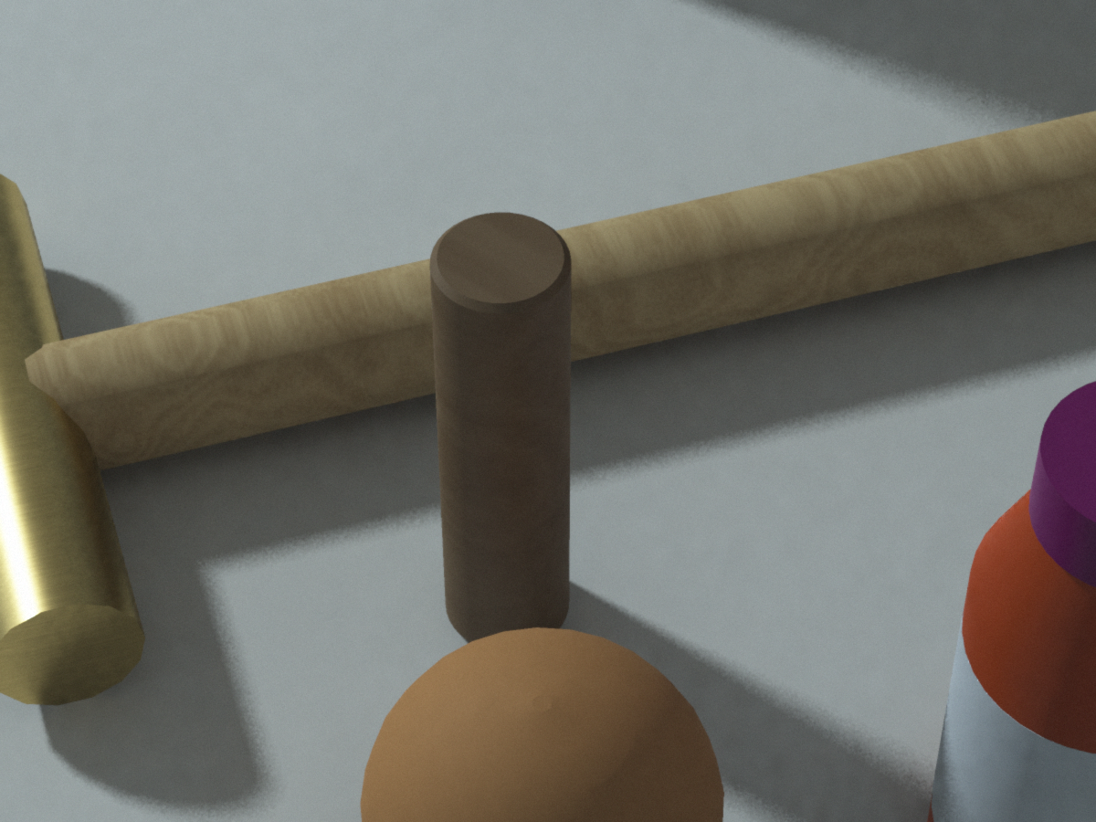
Q: What is the depth value of the point at <64, 714>?
A: 50.4 cm
Q: Which object has the greater depth, the point at <987, 468> or the cylinder at <503, 421>?
A: the point at <987, 468>
Q: Find the distance between the cylinder at <503, 421> and the point at <987, 468>.
A: 11.6 cm
Q: Please estimate how far the point at <936, 118> lies from the point at <583, 439>.
A: 11.4 cm
Q: What distance separates the point at <936, 118> from the camera?
A: 60.3 cm
Q: Can you tell how far the point at <134, 199> is from the camera?
A: 58.7 cm
Q: Depth-wise, which is further back, the point at <1040, 648> or the point at <334, 569>?
A: the point at <334, 569>
